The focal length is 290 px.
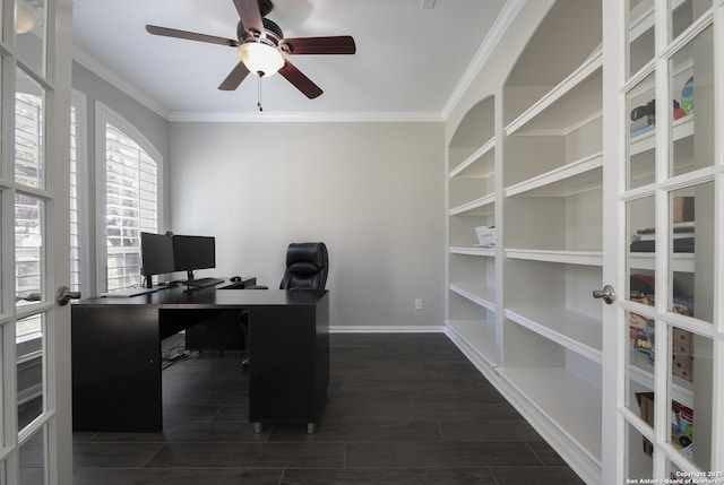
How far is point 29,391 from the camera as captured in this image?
2.97ft

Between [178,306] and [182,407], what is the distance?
0.85 m

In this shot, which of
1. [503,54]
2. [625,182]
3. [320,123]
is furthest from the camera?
[320,123]

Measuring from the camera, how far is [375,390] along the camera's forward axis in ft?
7.27

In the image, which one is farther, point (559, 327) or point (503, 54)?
point (503, 54)

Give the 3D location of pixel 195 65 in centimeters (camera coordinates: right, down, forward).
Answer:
(-154, -164, 265)

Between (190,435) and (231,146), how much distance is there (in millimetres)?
3126

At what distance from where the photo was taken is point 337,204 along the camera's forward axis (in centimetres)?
364

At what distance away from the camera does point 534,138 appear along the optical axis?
2160mm

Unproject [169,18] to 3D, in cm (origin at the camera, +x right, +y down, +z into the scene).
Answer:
(-142, -164, 210)

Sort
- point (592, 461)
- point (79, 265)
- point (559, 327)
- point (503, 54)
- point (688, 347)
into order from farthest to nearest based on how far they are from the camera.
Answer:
point (79, 265) > point (503, 54) > point (559, 327) > point (592, 461) > point (688, 347)

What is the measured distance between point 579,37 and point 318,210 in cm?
280

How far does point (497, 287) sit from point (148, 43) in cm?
347

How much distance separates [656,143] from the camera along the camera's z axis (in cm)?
90

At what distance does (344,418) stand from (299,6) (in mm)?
2781

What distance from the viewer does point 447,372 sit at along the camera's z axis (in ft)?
8.34

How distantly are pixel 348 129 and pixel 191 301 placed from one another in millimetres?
2715

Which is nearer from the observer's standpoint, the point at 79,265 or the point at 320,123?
the point at 79,265

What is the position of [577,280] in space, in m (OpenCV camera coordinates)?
(1.56, 0.28, 2.07)

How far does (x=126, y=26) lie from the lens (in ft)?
7.14

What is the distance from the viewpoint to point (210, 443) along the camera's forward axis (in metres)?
1.66

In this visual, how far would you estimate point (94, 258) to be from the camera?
264 cm

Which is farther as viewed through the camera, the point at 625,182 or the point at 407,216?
the point at 407,216
